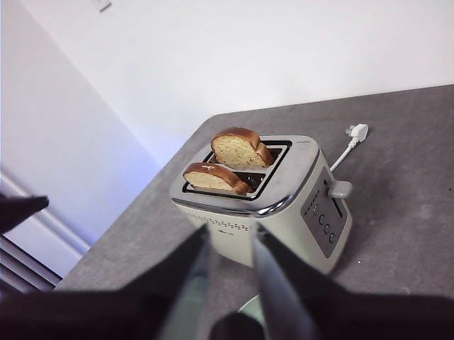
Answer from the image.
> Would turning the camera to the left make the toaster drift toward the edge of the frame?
Yes
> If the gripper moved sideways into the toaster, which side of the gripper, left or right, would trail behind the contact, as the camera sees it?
Left
